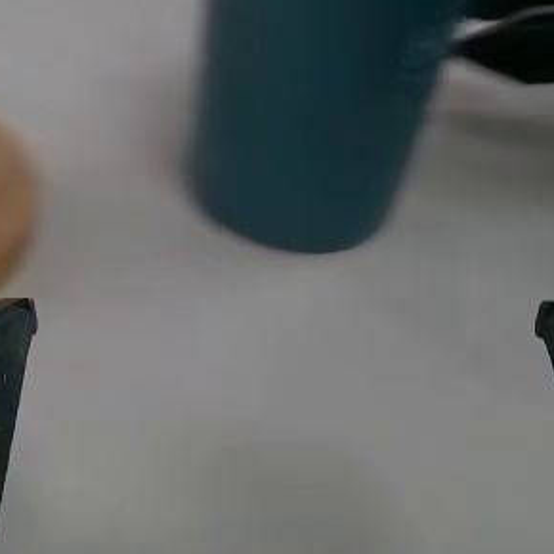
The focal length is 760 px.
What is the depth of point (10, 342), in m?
0.093
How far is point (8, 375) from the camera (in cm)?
9.2
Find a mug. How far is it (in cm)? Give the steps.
Location: (306, 77)
Edges: (204, 51), (436, 74)
Size in the image = sqrt((436 - 204)^2 + (74 - 51)^2) = 233 px
Real size: about 6.6 cm
Distance from the camera = focal length * real size / size in the image = 760 * 6.6 / 233 = 21.5 cm
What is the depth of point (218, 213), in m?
0.243
